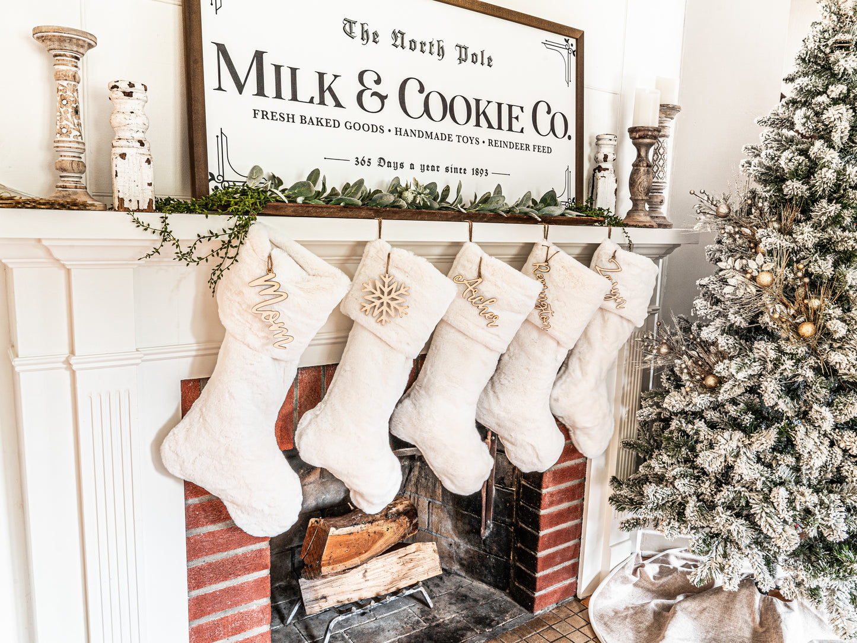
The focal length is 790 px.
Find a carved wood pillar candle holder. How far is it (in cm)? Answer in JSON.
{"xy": [69, 109], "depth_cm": 125.6}
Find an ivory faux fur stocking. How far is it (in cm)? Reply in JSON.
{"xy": [255, 382], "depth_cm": 140.8}
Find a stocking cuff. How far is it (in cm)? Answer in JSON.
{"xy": [284, 278], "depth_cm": 137.2}
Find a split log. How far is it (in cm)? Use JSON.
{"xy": [372, 577], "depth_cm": 192.5}
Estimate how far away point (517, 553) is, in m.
2.083
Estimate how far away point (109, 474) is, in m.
1.370
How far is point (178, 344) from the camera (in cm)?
143.1
